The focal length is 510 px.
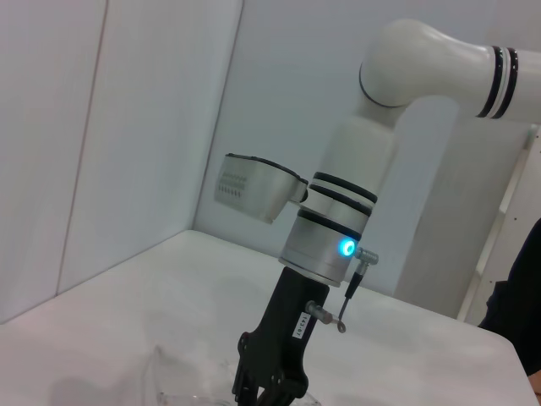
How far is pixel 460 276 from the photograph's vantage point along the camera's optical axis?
6.461 feet

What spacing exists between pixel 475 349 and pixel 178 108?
56.3cm

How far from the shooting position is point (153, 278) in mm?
724

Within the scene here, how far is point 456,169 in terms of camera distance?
6.177ft

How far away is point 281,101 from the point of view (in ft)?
2.921

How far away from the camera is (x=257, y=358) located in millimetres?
426

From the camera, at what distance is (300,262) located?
40.3cm

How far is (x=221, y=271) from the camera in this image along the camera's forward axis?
0.810 metres

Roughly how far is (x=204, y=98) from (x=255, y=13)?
171 millimetres

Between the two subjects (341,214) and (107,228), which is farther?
(107,228)

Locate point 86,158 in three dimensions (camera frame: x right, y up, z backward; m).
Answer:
(-0.197, 0.052, -0.572)

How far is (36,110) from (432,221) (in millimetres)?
1697

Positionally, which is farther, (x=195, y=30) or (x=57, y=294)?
(x=195, y=30)

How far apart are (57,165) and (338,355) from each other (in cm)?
39.9

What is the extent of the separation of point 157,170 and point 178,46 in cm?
18.1

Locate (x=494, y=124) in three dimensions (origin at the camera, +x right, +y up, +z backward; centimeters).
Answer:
(81.2, 28.5, -183.6)

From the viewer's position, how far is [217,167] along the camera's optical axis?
94.3 centimetres

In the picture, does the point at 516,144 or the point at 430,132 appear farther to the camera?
the point at 516,144

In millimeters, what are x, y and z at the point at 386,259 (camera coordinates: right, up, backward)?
(213, -95, -903)

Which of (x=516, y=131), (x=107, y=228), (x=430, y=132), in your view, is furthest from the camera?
(x=516, y=131)

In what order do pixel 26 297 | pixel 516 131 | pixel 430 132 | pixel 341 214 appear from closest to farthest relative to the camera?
pixel 341 214 → pixel 26 297 → pixel 430 132 → pixel 516 131

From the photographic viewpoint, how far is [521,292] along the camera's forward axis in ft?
3.341

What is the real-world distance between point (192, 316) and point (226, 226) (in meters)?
0.331
